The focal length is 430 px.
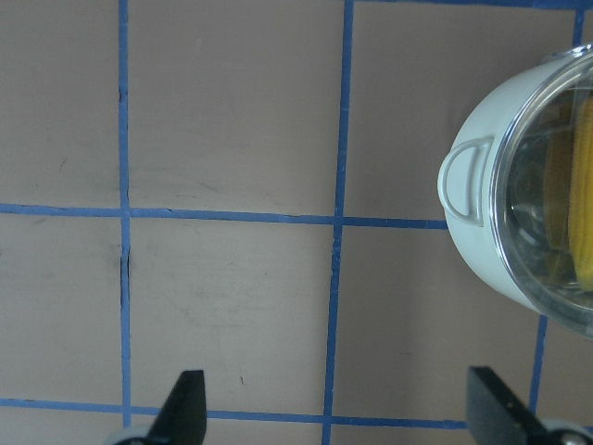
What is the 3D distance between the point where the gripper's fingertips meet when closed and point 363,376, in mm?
365

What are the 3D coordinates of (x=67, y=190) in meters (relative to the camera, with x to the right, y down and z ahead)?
(-0.262, -0.035, 0.480)

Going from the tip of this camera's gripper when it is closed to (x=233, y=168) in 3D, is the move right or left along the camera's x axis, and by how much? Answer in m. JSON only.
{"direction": "left", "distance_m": 0.085}

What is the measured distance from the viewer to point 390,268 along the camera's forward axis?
18.97 inches

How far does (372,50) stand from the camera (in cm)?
45.3

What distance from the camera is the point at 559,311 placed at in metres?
0.359

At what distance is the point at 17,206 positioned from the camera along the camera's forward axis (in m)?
0.484

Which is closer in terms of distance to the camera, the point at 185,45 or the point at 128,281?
the point at 185,45

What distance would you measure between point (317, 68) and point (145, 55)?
184 millimetres

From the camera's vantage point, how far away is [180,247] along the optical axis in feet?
1.591

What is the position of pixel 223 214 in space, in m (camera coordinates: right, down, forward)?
(-0.086, -0.008, 0.479)

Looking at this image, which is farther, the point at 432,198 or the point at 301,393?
the point at 301,393

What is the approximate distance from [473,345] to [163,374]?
0.362 meters

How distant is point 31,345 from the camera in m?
0.504

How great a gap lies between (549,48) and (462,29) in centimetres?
9.4

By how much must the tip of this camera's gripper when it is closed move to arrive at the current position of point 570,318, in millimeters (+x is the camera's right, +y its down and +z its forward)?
(215, 23, 199)

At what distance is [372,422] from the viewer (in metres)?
0.505

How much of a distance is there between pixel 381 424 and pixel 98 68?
51.4cm

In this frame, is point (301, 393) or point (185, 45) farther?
point (301, 393)

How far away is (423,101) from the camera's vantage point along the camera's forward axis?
458 millimetres

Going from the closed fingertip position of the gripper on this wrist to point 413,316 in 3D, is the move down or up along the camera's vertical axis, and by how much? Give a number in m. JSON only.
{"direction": "down", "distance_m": 0.049}

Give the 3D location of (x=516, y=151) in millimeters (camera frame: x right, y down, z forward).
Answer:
(168, -55, 334)

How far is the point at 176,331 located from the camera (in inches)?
19.59

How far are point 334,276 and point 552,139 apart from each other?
0.846ft

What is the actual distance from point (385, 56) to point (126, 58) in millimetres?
278
